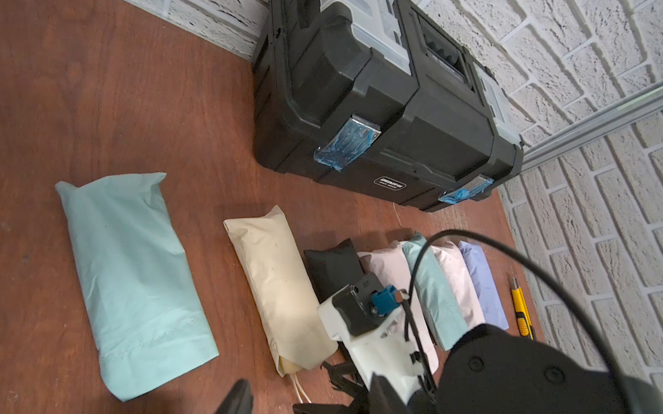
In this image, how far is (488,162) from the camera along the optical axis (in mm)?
416

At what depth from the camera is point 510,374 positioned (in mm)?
125

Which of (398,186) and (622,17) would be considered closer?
(398,186)

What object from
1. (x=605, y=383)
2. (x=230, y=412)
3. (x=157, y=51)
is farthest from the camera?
(x=157, y=51)

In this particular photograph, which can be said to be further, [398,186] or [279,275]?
[398,186]

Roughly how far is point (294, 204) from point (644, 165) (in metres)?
0.80

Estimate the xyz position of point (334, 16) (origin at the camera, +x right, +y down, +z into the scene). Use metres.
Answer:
(0.001, -0.159, 0.264)

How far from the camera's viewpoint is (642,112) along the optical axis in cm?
68.2

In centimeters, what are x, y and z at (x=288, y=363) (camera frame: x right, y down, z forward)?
(-4.4, 15.1, 27.3)

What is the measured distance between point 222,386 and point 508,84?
2.335 ft

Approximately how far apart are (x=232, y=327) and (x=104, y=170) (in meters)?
0.19

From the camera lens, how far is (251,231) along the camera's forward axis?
28.5cm

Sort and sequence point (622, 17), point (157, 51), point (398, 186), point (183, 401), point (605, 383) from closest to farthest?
point (605, 383) → point (183, 401) → point (157, 51) → point (398, 186) → point (622, 17)

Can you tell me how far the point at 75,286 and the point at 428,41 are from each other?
1.530 ft

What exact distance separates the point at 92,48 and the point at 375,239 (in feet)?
1.40

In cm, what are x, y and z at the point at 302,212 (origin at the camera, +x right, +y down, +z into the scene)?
(-4.2, 0.9, 39.1)

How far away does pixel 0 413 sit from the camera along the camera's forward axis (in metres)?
0.17

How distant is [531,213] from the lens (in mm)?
825

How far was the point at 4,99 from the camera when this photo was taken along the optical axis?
0.23 m

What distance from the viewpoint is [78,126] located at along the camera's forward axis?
263 millimetres

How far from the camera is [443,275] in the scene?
47.0cm

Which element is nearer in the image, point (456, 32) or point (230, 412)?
point (230, 412)

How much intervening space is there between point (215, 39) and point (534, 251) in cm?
89.2
